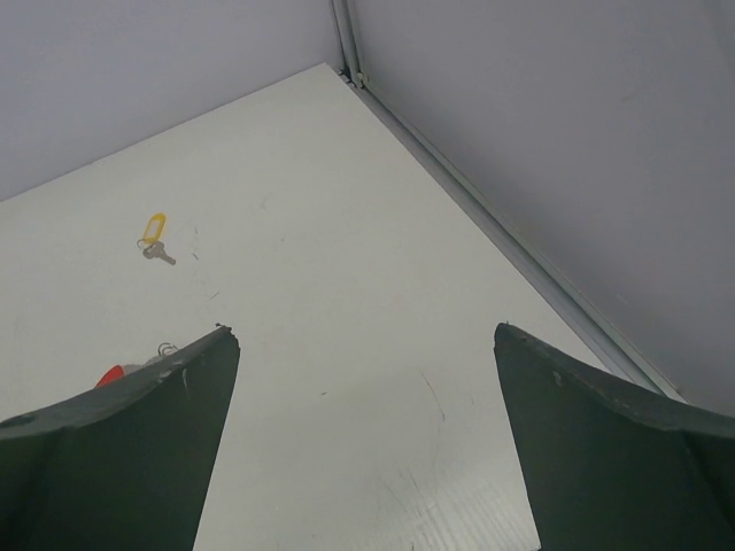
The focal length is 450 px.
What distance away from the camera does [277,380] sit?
0.414 m

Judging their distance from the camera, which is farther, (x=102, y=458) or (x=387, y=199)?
(x=387, y=199)

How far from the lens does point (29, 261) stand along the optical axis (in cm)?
56.8

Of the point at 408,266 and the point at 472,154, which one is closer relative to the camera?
the point at 408,266

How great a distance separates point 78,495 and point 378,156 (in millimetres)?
538

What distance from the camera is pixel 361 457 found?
1.189ft

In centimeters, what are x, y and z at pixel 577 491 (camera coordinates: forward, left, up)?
(9.1, -4.3, -4.3)

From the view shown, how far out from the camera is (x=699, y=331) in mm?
338

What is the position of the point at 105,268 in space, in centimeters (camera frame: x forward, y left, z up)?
(53.7, 31.9, 1.6)

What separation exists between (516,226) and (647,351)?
0.177 meters

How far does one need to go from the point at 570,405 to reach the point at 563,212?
1.211ft

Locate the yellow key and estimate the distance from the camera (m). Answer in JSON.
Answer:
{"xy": [154, 231], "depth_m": 0.560}

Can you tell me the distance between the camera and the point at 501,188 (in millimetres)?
502

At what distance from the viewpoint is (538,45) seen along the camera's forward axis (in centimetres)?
35.6

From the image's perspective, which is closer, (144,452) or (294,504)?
(144,452)

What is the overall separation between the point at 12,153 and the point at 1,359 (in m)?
0.311

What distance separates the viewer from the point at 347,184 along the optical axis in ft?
1.801

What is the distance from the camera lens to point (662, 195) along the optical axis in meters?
0.315
